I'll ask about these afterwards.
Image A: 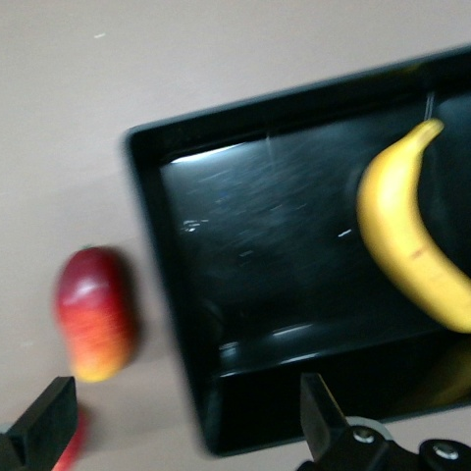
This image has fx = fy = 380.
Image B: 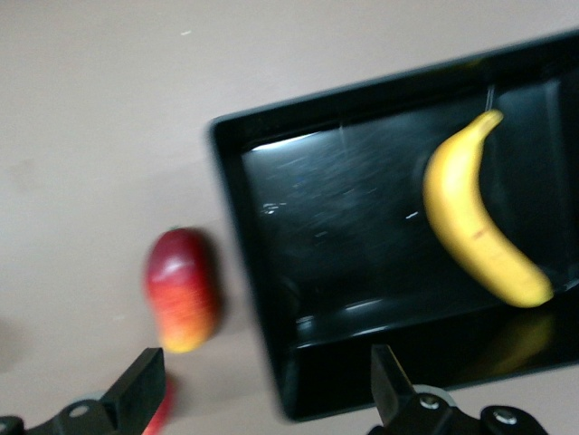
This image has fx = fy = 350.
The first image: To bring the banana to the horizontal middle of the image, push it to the left.
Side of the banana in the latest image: right.
